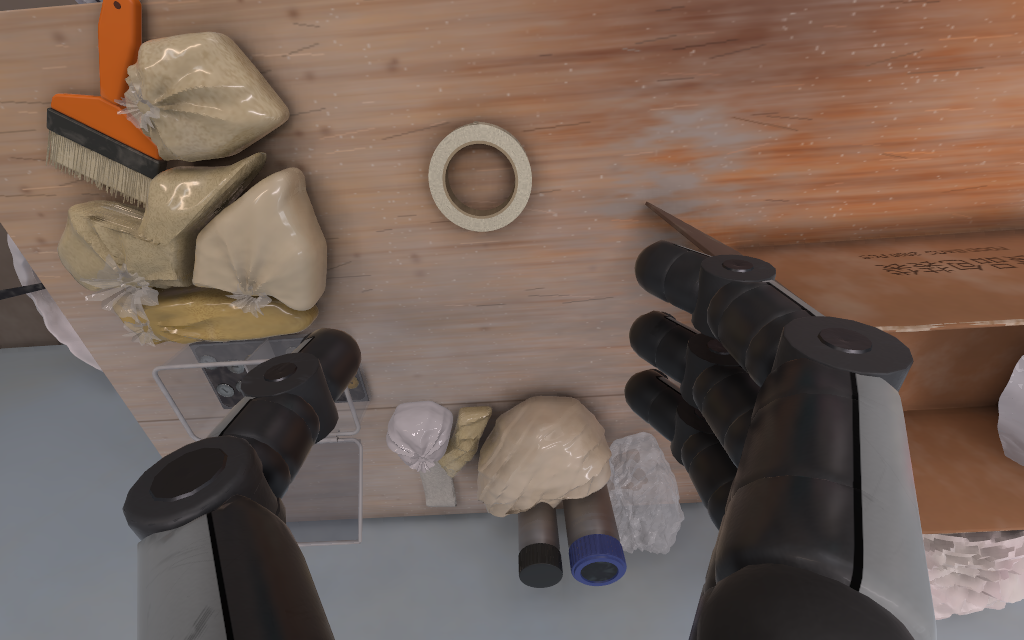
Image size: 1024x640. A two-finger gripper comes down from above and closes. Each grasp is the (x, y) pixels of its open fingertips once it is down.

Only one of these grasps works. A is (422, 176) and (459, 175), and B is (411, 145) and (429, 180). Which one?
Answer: A

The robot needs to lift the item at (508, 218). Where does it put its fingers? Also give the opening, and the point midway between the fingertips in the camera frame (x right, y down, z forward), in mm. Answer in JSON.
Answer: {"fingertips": [[422, 156], [459, 169]], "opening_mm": 41, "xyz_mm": [-78, -173, 463]}

